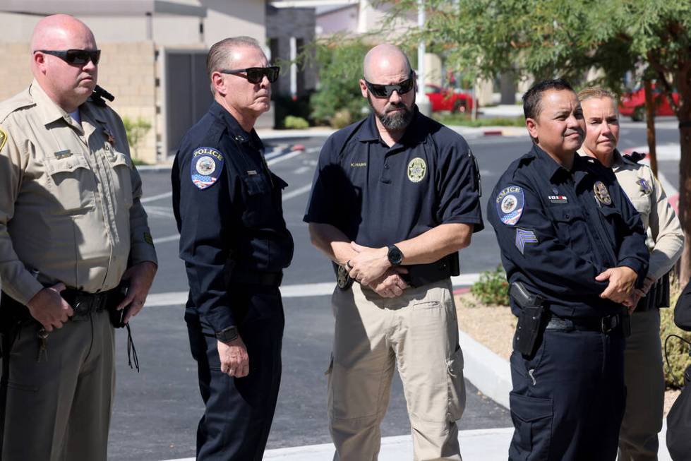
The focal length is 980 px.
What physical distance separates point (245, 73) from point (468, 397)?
132 inches

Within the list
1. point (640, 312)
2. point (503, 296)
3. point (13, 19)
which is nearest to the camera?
point (640, 312)

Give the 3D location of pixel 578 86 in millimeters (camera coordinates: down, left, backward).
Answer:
(-1182, -1912, -8031)

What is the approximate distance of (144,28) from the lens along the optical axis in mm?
27562

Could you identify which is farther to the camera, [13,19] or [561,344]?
[13,19]

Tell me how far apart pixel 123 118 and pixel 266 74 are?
59.8 feet

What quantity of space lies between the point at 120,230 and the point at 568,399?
6.25ft

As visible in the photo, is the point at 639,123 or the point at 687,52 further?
the point at 639,123

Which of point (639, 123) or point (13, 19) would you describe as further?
point (639, 123)

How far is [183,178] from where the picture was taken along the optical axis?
154 inches

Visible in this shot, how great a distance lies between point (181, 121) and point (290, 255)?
1914 centimetres

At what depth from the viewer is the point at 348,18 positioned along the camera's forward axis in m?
47.6

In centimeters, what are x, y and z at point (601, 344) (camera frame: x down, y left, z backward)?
(45, -102, -392)

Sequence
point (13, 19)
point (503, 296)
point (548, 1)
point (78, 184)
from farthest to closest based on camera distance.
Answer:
point (13, 19), point (503, 296), point (548, 1), point (78, 184)

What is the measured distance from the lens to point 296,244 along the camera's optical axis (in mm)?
12000

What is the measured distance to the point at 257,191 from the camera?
3.92 meters

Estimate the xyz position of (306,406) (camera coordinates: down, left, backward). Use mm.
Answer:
(1144, 252, -6340)

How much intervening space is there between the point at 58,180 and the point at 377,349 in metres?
1.58

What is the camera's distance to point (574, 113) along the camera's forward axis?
4023mm

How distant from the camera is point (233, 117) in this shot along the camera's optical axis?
160 inches

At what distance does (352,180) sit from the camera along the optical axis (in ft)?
14.5

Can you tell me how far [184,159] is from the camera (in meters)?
3.93

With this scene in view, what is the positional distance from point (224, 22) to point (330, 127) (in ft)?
18.7
